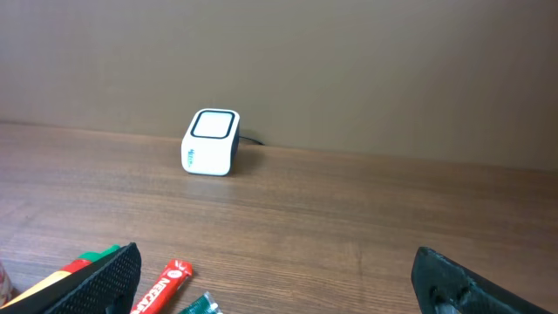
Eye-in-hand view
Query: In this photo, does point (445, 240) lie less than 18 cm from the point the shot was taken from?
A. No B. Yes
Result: A.
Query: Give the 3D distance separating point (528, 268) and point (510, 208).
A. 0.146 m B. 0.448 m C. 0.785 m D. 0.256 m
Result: A.
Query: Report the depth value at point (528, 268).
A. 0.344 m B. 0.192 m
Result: A.
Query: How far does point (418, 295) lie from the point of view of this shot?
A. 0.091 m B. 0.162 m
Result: A.
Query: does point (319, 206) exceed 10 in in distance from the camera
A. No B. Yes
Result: B.
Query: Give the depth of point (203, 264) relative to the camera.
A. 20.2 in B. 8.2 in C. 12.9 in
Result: C.
